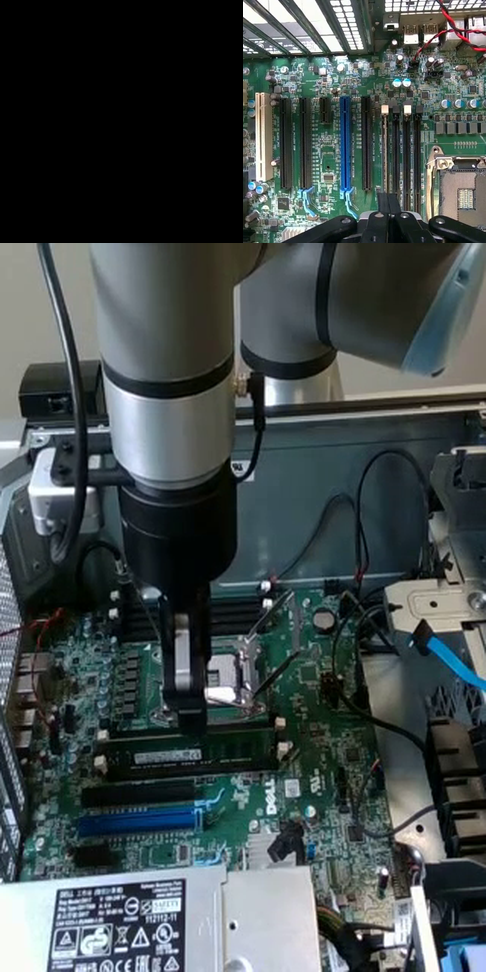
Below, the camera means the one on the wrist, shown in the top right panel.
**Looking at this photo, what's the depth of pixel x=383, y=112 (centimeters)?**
18.1

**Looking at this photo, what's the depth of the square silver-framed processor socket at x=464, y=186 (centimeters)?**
19.0

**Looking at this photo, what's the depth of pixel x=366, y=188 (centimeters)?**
19.3

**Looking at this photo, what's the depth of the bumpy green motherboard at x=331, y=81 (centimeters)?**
20.6

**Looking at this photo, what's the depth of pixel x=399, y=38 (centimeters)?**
19.8

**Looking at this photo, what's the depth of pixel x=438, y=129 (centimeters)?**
18.9

